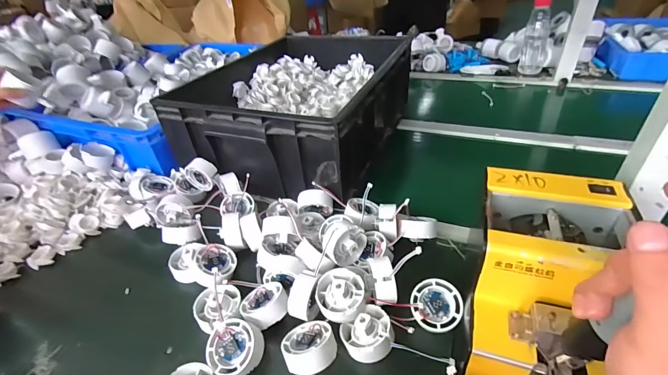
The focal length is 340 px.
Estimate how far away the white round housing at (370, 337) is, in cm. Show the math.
Edge pixels: (347, 352), (390, 319)
True span ≈ 5.8 cm
Apparent span = √((390 - 347)² + (352 - 319)²) = 54 px
Depth = focal length · true span / apparent span = 340 · 5.8 / 54 = 36.5 cm
